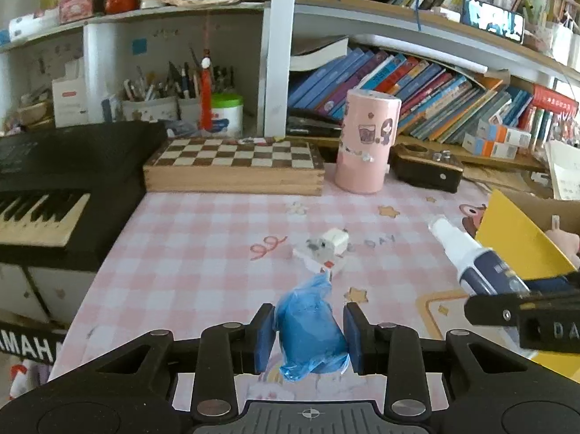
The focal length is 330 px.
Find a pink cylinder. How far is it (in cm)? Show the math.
Position in the image: (367, 142)
Endpoints: (340, 138), (391, 146)
Span in pixels = √((391 - 340)² + (146 - 138)²) = 52 px
Actual span ≈ 8.4 cm
Depth = focal length × actual span / span in pixels = 330 × 8.4 / 52 = 53.3 cm
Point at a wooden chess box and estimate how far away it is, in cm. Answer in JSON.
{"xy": [234, 167], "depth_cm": 49.0}
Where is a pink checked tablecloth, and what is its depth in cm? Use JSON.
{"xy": [205, 244], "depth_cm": 39.8}
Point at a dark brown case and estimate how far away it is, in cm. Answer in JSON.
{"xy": [427, 169], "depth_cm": 58.4}
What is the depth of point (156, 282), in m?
0.33
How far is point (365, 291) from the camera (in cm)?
35.6
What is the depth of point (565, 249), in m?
0.34
